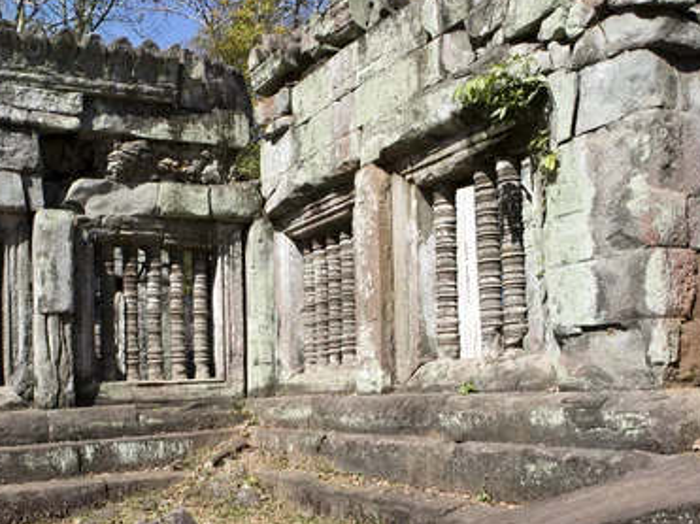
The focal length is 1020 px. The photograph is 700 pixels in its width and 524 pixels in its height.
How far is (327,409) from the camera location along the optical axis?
6716 millimetres

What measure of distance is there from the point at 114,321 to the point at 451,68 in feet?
11.4

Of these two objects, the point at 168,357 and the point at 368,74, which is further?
the point at 168,357

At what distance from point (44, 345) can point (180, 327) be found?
1151mm

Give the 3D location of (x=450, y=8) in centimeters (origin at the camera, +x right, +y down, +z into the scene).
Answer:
(57, -145, 582)

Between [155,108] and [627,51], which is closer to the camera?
[627,51]

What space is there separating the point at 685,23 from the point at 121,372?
4982 millimetres

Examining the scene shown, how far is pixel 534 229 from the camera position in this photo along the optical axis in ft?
17.1

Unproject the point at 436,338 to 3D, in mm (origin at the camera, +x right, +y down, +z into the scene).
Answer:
(516, 457, 6190)

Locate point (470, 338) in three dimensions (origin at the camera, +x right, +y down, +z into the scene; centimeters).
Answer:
(68, 43, 588)

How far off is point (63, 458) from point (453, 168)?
329cm

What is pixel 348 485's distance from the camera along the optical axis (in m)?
5.76

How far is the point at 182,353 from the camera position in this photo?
7.93 meters

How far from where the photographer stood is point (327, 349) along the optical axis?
7559 millimetres

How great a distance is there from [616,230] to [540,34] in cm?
113

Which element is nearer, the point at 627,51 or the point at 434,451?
the point at 627,51

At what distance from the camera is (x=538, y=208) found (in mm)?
5179

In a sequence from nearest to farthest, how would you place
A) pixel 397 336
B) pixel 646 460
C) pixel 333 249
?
pixel 646 460, pixel 397 336, pixel 333 249

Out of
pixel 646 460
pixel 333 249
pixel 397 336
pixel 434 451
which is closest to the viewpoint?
pixel 646 460

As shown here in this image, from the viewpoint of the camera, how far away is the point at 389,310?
21.0 feet

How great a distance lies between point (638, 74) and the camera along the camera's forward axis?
4365 mm

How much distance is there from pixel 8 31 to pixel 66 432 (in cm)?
295

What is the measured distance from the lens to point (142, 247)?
7916 mm
